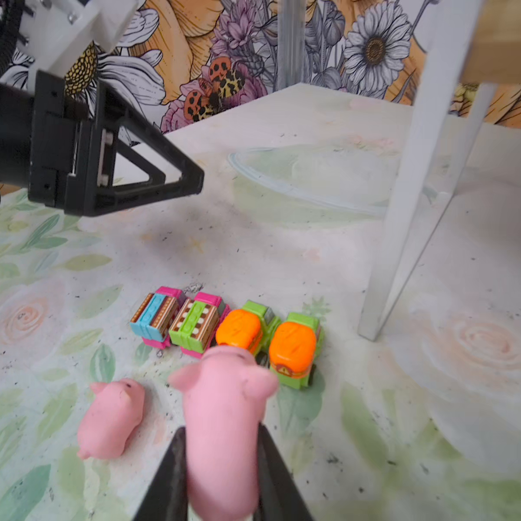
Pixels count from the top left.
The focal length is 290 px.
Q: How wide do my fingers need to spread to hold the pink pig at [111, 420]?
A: roughly 3.1 centimeters
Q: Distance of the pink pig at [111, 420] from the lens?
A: roughly 17.1 centimeters
